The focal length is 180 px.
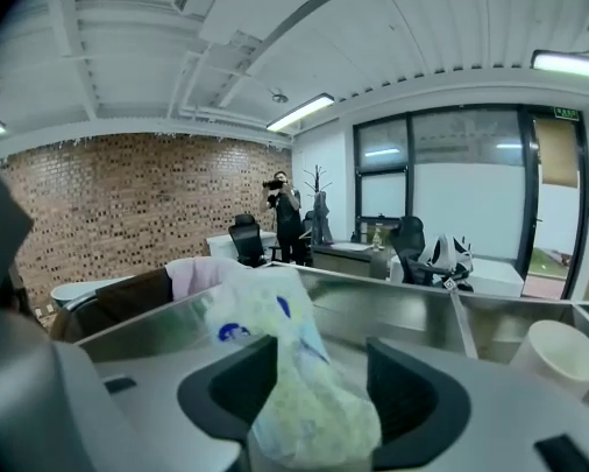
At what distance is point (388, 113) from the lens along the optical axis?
233.1cm

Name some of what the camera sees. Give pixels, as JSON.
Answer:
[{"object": "bag", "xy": [302, 407]}]

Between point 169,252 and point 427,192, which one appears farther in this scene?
point 169,252

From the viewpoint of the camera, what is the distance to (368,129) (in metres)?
2.70

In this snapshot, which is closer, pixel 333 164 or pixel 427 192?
pixel 427 192

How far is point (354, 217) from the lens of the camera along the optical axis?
3063mm

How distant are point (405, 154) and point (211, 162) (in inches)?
126.23

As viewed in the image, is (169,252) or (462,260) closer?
(462,260)

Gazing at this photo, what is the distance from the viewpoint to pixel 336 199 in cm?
302.6

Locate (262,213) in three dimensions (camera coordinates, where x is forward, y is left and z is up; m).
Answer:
(3.641, 0.659, 0.454)

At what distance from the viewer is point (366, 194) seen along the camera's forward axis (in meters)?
2.94

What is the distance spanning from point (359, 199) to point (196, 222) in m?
2.86

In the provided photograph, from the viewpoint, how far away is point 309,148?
3.39m

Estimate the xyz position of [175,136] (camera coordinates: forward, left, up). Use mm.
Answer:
(2511, 1984, 1622)

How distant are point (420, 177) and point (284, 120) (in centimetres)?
220.2

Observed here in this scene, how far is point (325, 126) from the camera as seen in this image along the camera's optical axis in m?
3.01

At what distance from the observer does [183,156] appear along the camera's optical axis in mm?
2636

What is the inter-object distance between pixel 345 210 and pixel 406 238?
1544 millimetres
